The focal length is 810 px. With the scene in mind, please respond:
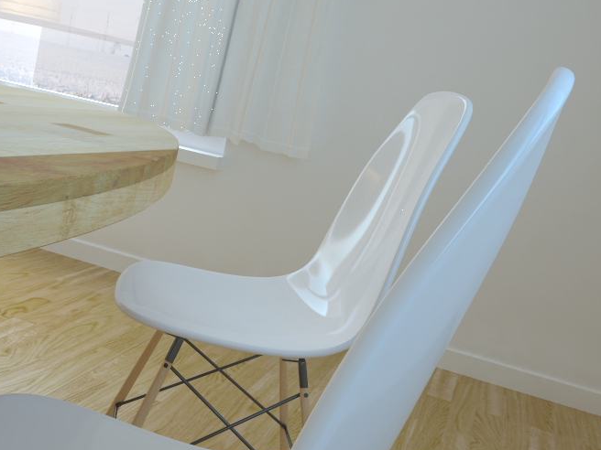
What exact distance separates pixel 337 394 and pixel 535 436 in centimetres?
224

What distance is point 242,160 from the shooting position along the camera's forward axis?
303 cm

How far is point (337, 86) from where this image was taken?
2.91 m

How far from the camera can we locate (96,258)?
127 inches

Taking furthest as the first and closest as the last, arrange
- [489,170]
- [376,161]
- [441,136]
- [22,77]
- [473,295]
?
[22,77], [376,161], [441,136], [473,295], [489,170]

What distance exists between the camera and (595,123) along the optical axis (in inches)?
107

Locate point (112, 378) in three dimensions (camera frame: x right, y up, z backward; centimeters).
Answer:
(-50, -41, -217)

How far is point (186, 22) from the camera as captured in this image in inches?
115

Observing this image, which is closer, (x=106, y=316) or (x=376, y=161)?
(x=376, y=161)

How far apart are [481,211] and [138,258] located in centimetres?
287

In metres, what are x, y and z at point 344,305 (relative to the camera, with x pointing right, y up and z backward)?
(0.07, -0.14, -1.42)

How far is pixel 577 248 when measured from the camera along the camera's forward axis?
9.07 ft

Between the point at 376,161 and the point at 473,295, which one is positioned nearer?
the point at 473,295

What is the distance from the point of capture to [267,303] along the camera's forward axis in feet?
4.98

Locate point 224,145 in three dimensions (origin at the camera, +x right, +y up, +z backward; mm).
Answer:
(-296, 306, -3108)

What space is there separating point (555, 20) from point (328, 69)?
30.5 inches

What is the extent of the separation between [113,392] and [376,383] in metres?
1.77

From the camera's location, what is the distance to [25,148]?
2.97 ft

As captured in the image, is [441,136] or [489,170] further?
[441,136]

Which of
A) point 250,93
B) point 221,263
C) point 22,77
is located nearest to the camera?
point 250,93

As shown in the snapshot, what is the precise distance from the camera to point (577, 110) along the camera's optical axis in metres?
2.71

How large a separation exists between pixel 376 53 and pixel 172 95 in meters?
0.75

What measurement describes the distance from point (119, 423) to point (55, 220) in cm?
23
